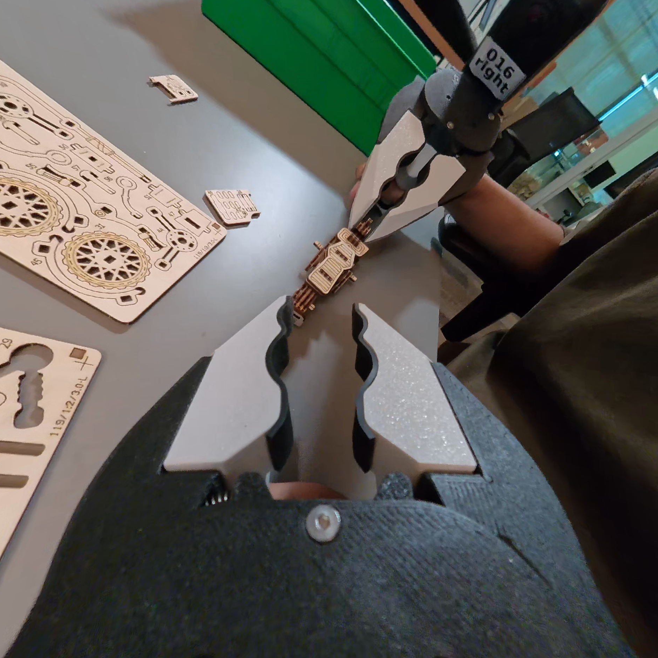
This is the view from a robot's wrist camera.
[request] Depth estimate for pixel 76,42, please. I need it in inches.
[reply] 7.4 inches
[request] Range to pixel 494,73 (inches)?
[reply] 8.3 inches
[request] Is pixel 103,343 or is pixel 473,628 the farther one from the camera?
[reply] Pixel 103,343
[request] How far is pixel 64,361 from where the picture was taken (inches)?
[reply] 4.4 inches
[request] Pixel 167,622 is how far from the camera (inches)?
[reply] 1.6 inches
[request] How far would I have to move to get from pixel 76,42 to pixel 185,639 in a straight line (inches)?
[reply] 12.3 inches
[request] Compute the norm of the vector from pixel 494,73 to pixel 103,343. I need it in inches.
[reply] 12.1 inches
